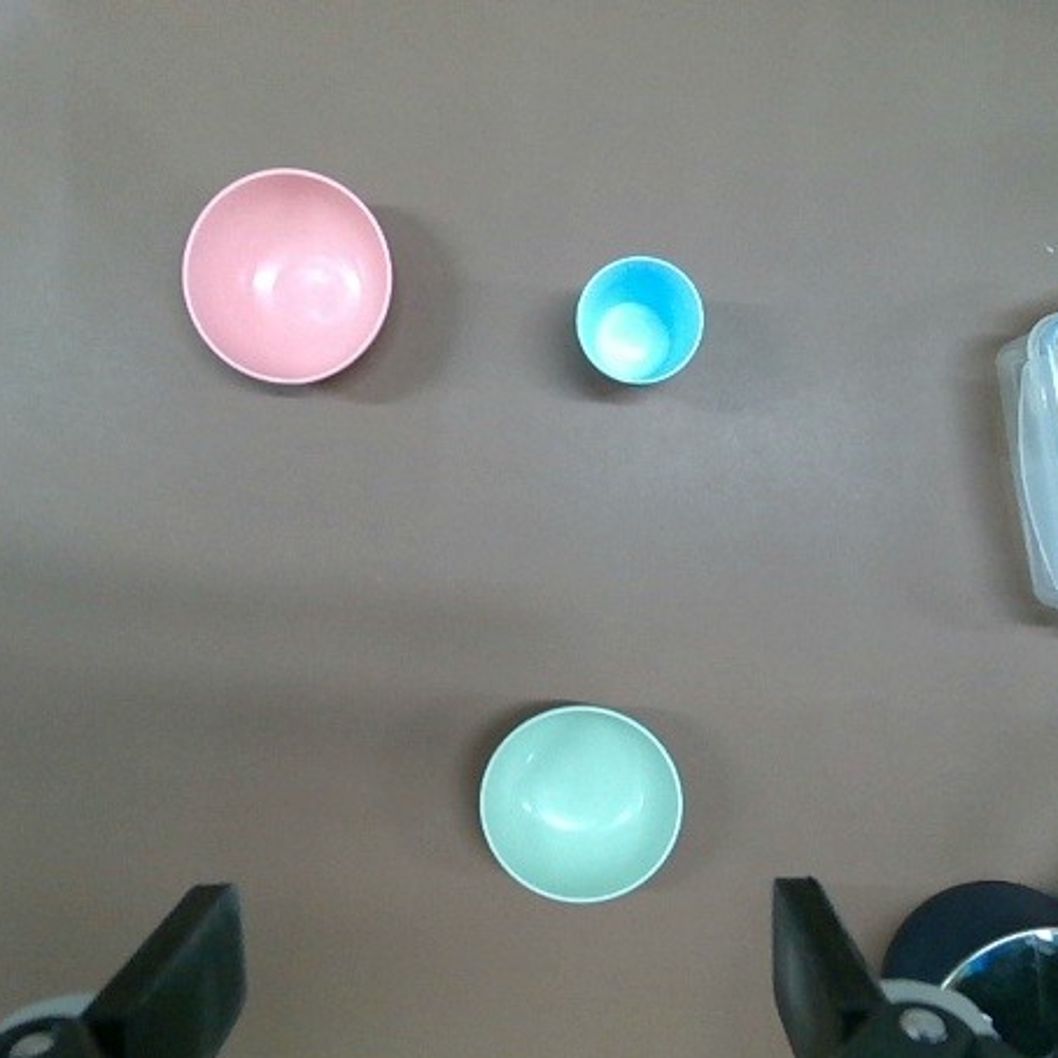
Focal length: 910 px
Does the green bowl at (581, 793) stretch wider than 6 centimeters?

yep

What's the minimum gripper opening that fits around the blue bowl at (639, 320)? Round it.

approximately 8 centimeters

